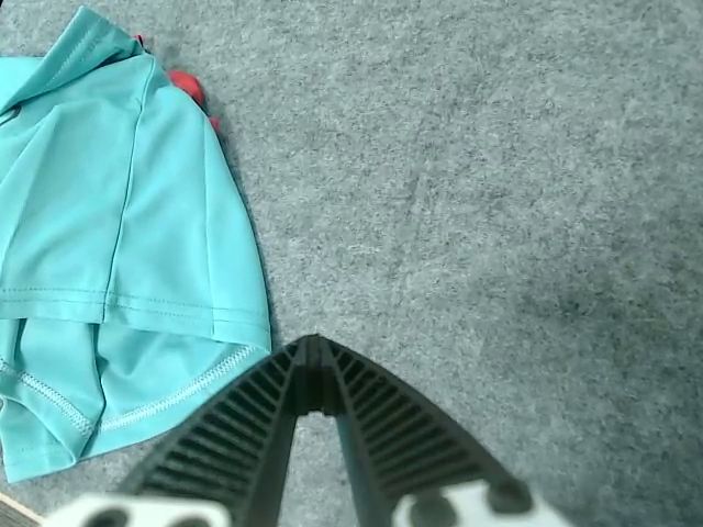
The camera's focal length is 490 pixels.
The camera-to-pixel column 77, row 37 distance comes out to 27.7 centimeters.
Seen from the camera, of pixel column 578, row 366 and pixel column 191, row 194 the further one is pixel column 191, row 194.
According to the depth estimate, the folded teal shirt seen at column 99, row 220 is 27.9 centimeters from the camera.
